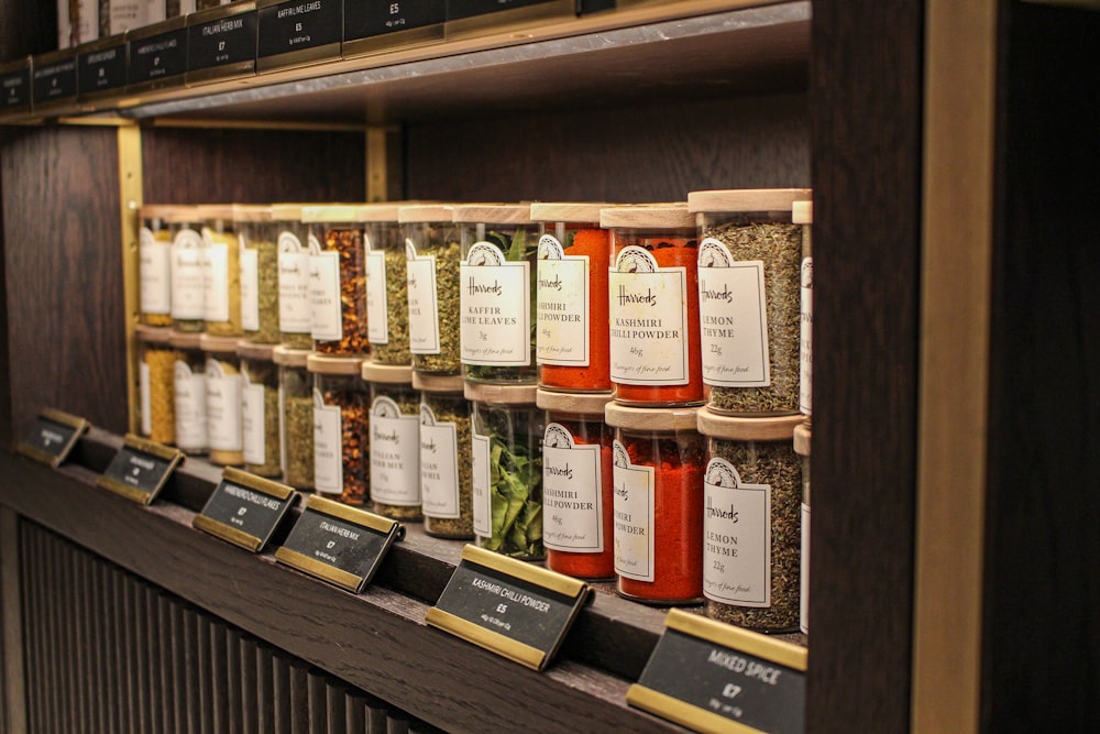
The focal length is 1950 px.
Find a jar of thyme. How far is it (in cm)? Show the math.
Position in the image: (751, 521)
Opposite edges: (747, 419), (756, 628)
Size in the image = √((756 − 747)² + (628 − 419)²) = 209 px
True size ≈ 11.0 cm
Distance from the camera = focal length × true size / size in the image = 1950 × 11.0 / 209 = 102.6 cm
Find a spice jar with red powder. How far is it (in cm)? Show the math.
Position in the image: (655, 305)
Opposite edges: (648, 206), (659, 404)
Size in the image = √((659 − 648)² + (404 − 206)²) = 198 px
True size ≈ 11.0 cm
Distance from the camera = focal length × true size / size in the image = 1950 × 11.0 / 198 = 108.3 cm
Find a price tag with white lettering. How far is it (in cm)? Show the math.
Position in the image: (508, 605)
Opposite edges: (442, 594), (574, 619)
Size in the image = √((574 − 442)² + (619 − 594)²) = 134 px
True size ≈ 7.4 cm
Distance from the camera = focal length × true size / size in the image = 1950 × 7.4 / 134 = 107.7 cm
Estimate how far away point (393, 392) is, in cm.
132.1
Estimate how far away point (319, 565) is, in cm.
123.2
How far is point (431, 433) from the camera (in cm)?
126.9
